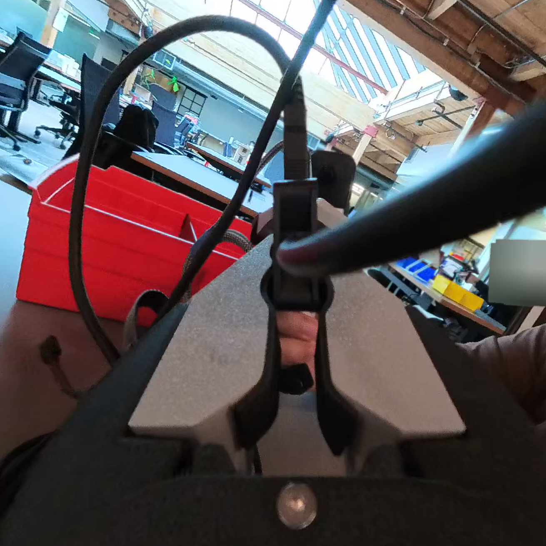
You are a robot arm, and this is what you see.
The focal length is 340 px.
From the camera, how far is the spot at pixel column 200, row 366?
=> Roughly 0.078 meters
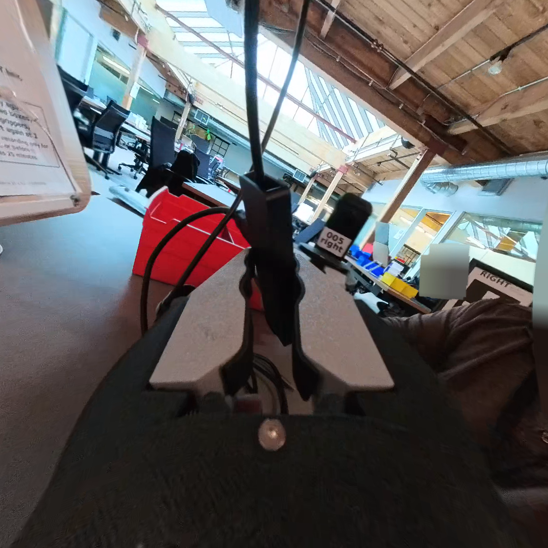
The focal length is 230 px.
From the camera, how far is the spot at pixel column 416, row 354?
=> Roughly 0.071 meters
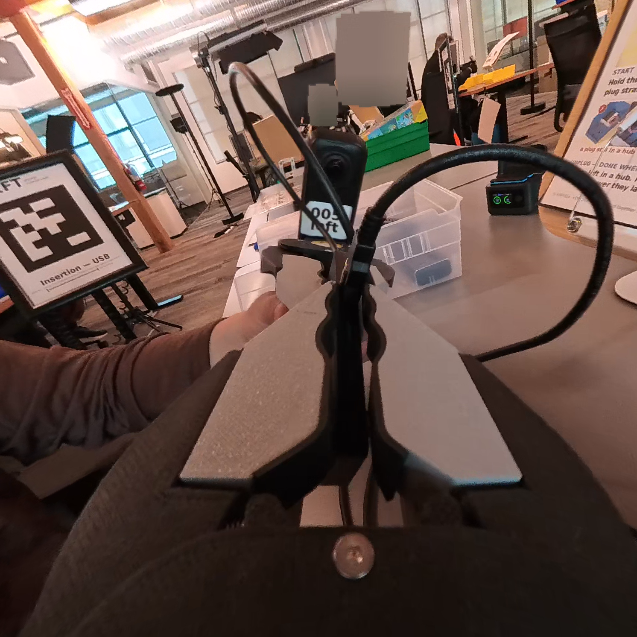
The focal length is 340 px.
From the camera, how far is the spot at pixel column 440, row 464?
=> Roughly 0.064 meters
